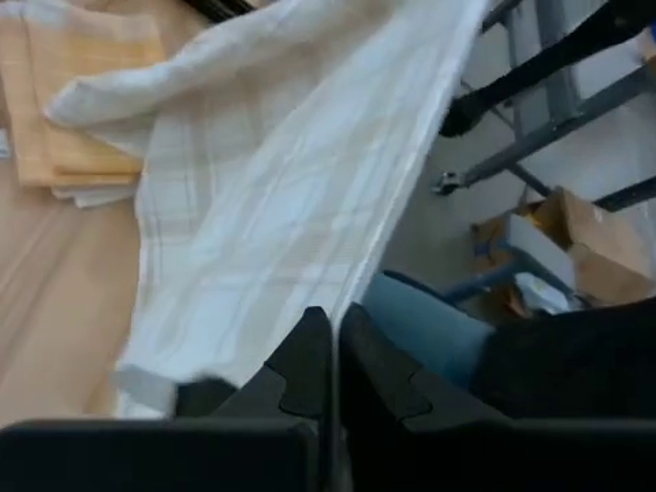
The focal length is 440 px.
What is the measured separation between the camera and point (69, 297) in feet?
1.40

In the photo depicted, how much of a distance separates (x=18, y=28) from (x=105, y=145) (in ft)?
0.53

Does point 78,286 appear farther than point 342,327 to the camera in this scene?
Yes

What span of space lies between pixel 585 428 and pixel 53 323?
47.7cm

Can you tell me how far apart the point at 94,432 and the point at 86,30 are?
2.033 ft

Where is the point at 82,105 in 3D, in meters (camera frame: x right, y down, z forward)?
(-0.260, -0.149, 0.446)

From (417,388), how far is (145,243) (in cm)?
47.3

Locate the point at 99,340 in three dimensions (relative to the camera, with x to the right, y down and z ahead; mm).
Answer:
(-234, 97, 430)

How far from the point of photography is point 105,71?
20.38 inches

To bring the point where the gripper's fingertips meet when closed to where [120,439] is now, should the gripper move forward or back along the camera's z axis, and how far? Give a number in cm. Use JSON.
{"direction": "back", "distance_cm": 7.7}

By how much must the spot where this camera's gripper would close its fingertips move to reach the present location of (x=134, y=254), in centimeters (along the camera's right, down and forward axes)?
(-22.0, -1.0, 37.4)

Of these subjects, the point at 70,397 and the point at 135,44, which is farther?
the point at 135,44

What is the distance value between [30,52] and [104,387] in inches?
14.96

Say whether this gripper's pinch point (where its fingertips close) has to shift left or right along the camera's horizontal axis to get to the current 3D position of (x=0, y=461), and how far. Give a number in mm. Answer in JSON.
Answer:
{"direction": "left", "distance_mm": 27}

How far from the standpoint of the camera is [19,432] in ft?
0.10

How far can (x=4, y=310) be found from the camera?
0.39m

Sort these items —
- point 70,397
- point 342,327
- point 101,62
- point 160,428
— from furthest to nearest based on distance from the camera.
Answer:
point 101,62
point 70,397
point 342,327
point 160,428

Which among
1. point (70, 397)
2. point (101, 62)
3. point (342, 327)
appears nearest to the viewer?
point (342, 327)

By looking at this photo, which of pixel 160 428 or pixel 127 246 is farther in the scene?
pixel 127 246

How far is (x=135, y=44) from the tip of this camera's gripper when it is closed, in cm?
59.3

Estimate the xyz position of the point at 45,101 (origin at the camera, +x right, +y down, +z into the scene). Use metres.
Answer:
(-0.311, -0.159, 0.460)

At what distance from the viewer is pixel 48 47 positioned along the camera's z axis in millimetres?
479

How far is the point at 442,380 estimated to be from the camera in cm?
7.0

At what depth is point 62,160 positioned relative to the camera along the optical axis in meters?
0.46

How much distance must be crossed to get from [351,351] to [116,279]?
1.468 ft

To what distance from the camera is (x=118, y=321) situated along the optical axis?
0.45m

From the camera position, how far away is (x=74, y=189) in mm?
467
